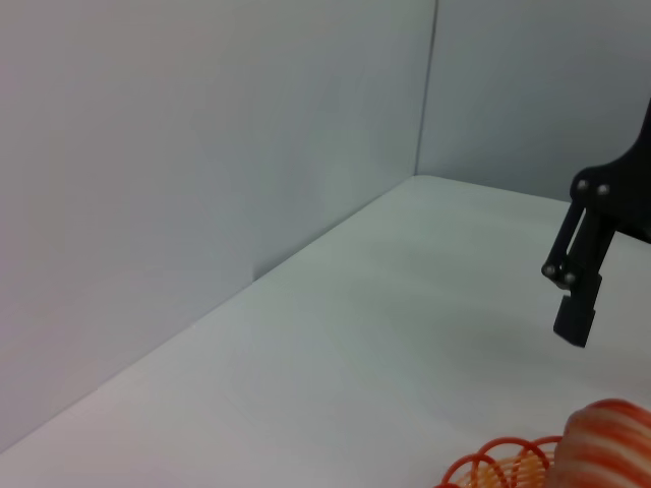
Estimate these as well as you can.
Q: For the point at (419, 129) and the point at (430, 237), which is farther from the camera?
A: the point at (419, 129)
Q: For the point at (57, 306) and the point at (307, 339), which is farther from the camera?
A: the point at (307, 339)
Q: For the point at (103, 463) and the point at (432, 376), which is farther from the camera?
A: the point at (432, 376)
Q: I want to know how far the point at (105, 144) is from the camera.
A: 38.5 centimeters
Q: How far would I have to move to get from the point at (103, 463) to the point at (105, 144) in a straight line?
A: 19.6 centimeters
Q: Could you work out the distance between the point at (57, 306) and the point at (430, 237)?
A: 40.5 centimeters
